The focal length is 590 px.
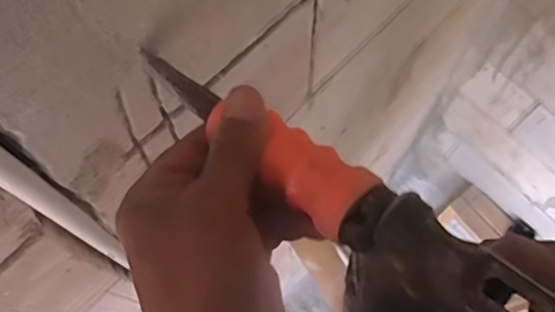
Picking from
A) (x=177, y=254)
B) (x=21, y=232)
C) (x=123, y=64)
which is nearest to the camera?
(x=177, y=254)

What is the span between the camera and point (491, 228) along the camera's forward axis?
1844 mm

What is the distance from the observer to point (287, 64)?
494 mm

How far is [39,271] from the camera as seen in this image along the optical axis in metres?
0.43

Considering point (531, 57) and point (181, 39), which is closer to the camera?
point (181, 39)

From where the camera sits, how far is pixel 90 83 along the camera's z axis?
0.31 m

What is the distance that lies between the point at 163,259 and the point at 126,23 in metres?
0.13

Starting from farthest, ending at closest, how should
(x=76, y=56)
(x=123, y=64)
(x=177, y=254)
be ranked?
(x=123, y=64)
(x=76, y=56)
(x=177, y=254)

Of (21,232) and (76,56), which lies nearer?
(76,56)

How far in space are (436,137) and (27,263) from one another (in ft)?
4.91

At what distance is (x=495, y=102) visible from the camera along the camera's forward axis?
1.38m

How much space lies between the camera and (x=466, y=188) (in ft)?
6.07

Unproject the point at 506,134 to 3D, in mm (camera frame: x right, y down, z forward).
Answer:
(558, -52, 1430)

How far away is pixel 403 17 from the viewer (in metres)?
0.74

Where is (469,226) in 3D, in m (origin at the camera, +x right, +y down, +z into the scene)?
(0.605, 0.223, 1.852)

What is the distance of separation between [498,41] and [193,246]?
3.729ft

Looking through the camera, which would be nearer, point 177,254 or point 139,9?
point 177,254

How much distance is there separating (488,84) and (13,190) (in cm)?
121.6

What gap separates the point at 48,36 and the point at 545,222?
1583mm

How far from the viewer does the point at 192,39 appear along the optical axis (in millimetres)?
364

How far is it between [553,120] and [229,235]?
1213 mm

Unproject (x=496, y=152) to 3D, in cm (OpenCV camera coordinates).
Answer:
(56.6, -0.9, 151.7)

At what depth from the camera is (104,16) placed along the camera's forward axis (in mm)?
286
